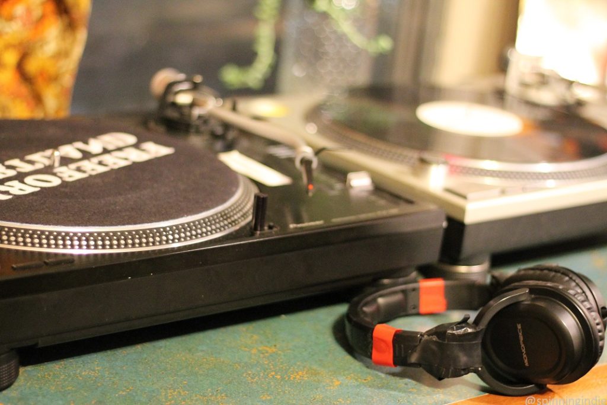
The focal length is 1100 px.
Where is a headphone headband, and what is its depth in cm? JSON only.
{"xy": [418, 345], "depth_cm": 76.7}
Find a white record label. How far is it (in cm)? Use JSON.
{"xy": [469, 119], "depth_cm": 111.5}
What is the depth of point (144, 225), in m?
0.762
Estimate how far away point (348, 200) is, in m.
0.879
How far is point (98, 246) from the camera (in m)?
0.741
